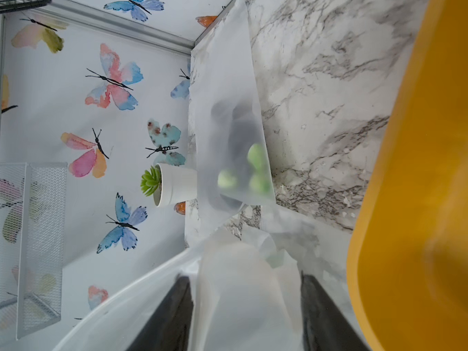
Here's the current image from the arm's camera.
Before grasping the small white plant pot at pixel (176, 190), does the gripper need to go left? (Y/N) Y
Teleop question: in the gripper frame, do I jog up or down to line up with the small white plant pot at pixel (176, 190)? down
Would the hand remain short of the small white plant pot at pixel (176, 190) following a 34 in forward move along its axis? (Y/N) N
